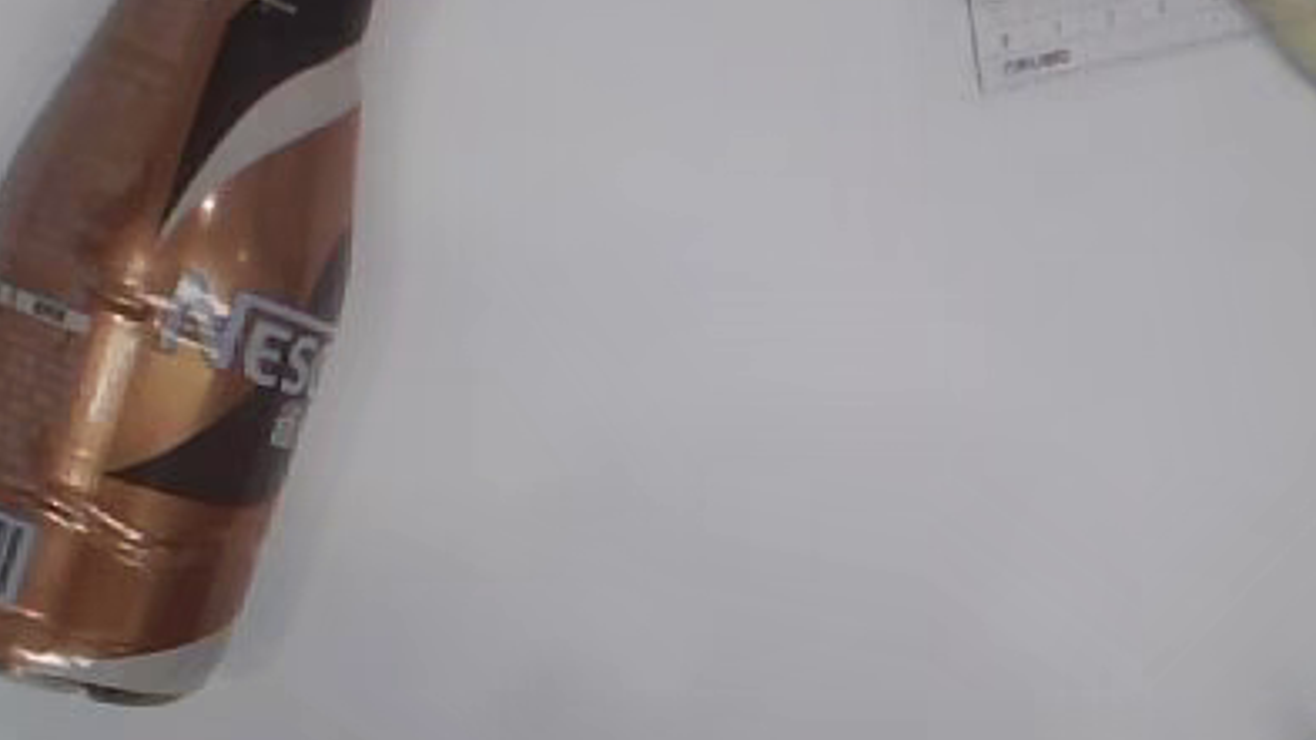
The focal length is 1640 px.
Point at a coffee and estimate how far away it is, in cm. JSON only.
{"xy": [149, 336], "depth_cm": 24.7}
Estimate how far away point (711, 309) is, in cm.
31.0
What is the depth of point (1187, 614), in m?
0.335
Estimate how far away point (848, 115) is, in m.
0.306
